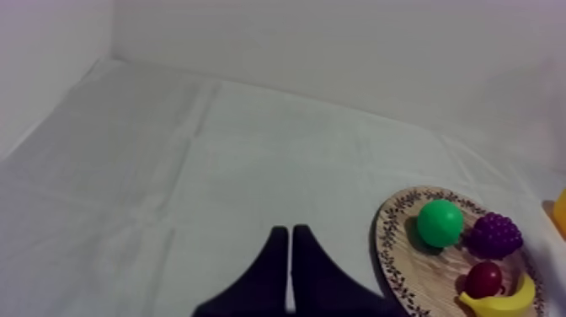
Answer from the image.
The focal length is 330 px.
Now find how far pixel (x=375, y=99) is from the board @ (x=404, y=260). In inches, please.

about 16.4 inches

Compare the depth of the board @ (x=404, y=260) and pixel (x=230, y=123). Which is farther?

pixel (x=230, y=123)

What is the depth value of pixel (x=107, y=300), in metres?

about 0.243 metres

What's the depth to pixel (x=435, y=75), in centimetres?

about 66.1 centimetres

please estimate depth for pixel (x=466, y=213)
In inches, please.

about 19.2 inches

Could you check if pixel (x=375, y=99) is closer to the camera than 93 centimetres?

yes

